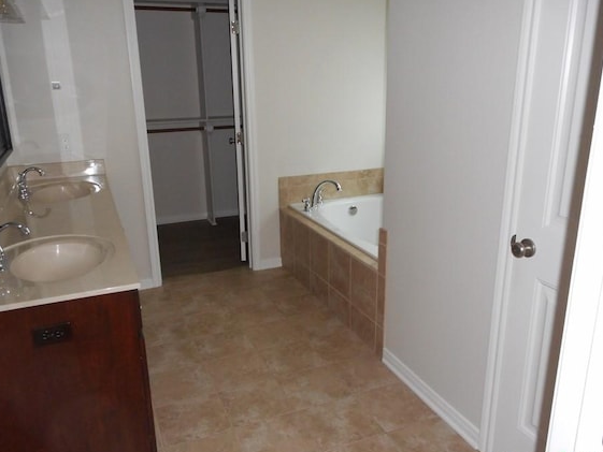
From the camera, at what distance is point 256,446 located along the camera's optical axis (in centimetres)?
210

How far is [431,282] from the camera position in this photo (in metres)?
2.20

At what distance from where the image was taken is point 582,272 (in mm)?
693

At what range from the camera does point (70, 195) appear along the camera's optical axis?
9.85ft

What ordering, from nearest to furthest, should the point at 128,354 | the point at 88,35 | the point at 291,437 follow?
the point at 128,354
the point at 291,437
the point at 88,35

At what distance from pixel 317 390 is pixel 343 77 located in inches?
93.5

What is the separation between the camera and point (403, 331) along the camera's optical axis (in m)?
2.47

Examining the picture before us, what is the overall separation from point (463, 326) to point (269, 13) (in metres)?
2.56

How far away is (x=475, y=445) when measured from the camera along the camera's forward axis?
205 centimetres

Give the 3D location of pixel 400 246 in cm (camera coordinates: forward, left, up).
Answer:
(241, -47, -10)

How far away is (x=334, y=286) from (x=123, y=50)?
79.8 inches

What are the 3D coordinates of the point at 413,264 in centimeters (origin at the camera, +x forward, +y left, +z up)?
(232, -51, -18)

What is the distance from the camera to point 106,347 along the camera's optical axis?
64.4 inches

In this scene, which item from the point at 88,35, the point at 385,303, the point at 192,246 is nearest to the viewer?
the point at 385,303

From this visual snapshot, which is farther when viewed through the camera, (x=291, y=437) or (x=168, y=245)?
(x=168, y=245)

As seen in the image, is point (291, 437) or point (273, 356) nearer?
point (291, 437)

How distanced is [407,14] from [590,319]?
1.80 metres

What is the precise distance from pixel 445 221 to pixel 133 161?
2267mm

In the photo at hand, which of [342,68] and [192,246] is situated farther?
[192,246]

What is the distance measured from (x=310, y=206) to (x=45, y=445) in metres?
2.51

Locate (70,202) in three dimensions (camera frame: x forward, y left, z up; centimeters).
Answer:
(263, 119, 12)

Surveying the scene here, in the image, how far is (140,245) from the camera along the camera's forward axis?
3.65 meters

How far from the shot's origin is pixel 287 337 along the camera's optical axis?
298 cm
